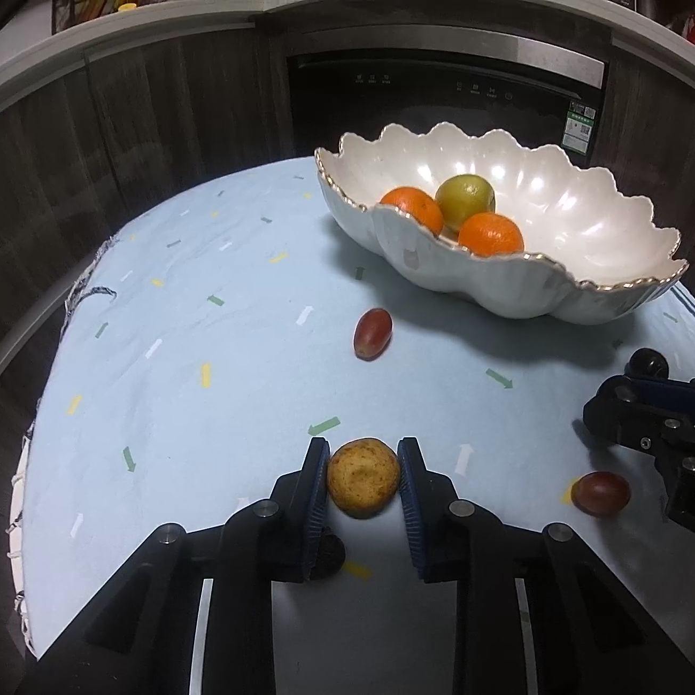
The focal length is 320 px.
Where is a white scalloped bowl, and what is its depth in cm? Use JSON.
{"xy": [594, 259], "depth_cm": 20.8}
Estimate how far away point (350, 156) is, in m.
0.235
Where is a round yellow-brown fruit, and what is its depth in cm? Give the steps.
Location: (365, 466)
Edge pixels: (334, 453), (390, 499)
Apparent size = √((390 - 334)² + (499 - 453)²) = 72 px
True size ≈ 2.6 cm
Distance = focal length × true size / apparent size = 320 × 2.6 / 72 = 11.6 cm
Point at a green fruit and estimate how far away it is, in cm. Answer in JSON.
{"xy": [463, 196], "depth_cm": 19.6}
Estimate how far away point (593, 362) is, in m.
0.159
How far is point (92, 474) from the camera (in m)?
0.118
